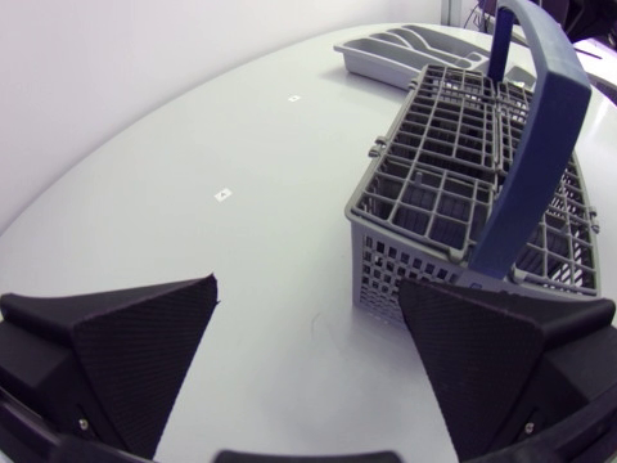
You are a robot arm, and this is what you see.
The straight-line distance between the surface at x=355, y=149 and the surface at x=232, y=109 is 24.6 centimetres.
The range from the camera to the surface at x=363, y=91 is 45.0 centimetres.
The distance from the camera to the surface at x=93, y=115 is 44.3 centimetres.
